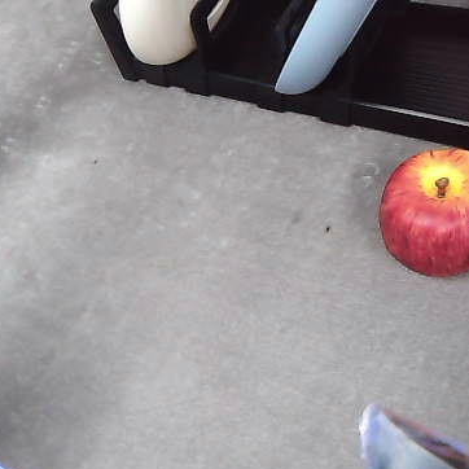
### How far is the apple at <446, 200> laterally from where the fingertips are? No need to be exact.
About 16 centimetres right.

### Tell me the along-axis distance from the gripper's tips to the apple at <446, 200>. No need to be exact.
The apple at <446, 200> is 21 centimetres ahead.

